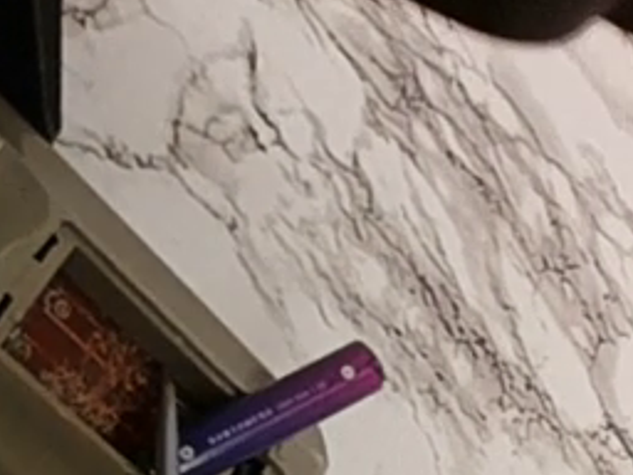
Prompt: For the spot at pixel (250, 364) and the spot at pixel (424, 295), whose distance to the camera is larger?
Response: The spot at pixel (424, 295).

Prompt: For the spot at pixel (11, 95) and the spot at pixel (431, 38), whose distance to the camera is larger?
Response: The spot at pixel (431, 38).

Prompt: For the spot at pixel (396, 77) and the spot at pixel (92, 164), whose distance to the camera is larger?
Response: The spot at pixel (396, 77).

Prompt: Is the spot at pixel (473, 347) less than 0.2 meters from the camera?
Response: Nope.

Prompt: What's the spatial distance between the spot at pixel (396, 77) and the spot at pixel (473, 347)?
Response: 0.079 meters.

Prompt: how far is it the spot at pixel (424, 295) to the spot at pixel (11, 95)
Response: 0.129 meters.

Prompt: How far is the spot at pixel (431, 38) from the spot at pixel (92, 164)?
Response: 0.136 meters.

